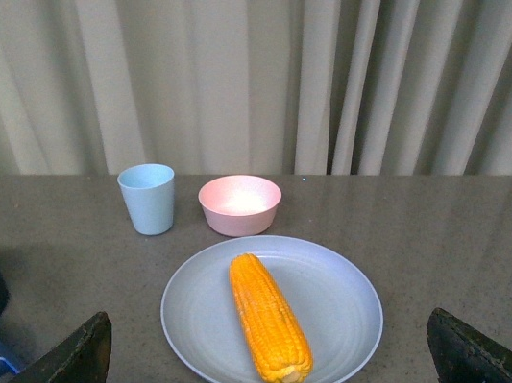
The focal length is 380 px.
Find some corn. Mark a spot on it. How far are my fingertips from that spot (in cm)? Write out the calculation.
Where the fingertips would meet: at (266, 320), depth ≈ 10.0 cm
Corn: at (267, 317), depth ≈ 35.9 cm
Ahead = object depth − fingertip depth = 35.9 − 10.0 = 25.9 cm
Right of the fingertips ≈ 2.1 cm
Down from the fingertips ≈ 5.5 cm
Straight-line distance = √(ahead² + right² + down²) = √(25.9² + 2.1² + 5.5²) = 26.6 cm
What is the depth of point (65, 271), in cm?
49.1
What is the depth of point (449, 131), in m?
0.698
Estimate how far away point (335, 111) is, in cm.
66.6
